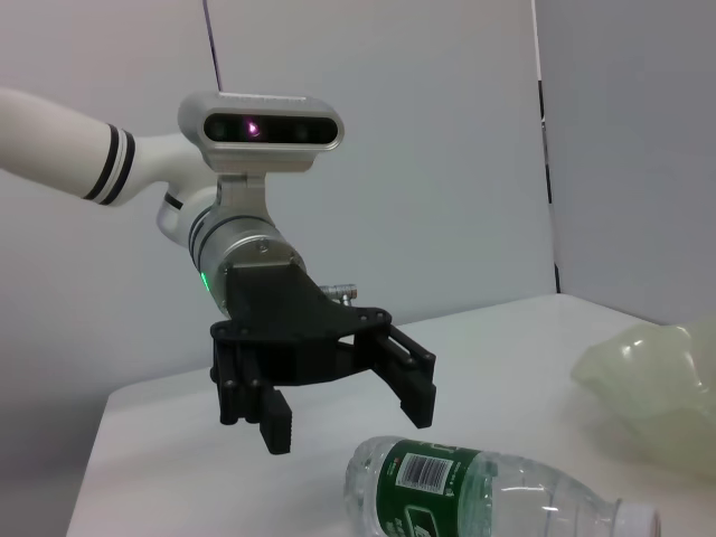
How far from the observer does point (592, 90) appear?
782 mm

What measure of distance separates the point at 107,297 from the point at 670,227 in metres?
0.637

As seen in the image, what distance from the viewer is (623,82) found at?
728 millimetres

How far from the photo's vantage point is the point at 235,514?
482 mm

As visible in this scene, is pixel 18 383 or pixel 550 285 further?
pixel 550 285

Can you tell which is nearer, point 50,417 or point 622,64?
point 622,64

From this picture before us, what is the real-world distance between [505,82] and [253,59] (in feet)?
1.040

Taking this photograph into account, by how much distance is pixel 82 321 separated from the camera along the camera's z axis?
811mm

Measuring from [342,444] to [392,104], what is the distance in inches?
17.79

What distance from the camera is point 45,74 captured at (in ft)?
2.471

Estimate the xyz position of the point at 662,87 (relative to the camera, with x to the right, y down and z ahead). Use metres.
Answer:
(0.293, -0.180, 0.676)

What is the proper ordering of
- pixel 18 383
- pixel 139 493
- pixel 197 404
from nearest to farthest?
1. pixel 139 493
2. pixel 197 404
3. pixel 18 383

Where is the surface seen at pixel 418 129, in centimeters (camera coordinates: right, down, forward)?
(6.8, -17.9, 85.8)

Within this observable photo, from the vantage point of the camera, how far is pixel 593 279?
2.814 feet

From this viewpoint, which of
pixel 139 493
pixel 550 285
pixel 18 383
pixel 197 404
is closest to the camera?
pixel 139 493

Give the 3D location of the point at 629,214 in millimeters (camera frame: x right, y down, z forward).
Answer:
(296, -63, 765)

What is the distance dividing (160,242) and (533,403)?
0.476m

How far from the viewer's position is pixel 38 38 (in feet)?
2.442

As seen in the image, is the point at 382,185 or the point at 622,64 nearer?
the point at 622,64

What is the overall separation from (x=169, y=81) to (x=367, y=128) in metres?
0.239

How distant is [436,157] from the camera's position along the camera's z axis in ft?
2.856

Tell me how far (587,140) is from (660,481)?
46.9 cm

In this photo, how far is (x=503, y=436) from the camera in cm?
54.2
